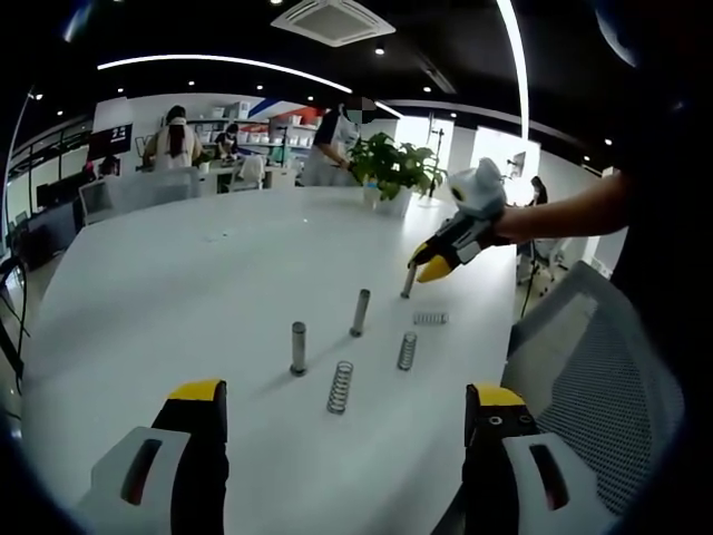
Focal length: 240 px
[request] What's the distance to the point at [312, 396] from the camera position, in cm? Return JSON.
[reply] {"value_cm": 19}
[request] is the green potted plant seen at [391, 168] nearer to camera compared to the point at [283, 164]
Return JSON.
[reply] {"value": true}
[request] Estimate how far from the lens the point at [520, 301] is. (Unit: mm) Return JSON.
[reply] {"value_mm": 2322}
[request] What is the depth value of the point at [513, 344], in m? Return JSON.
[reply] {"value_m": 0.32}
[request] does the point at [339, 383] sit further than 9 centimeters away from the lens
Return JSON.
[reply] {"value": true}
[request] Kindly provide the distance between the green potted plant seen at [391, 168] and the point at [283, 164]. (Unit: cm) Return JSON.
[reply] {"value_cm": 336}
